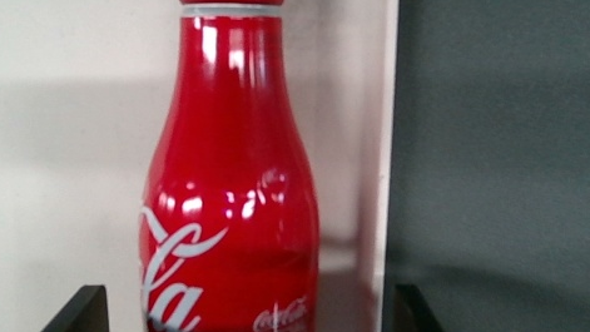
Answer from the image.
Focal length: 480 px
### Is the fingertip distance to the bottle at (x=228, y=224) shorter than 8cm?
Yes.

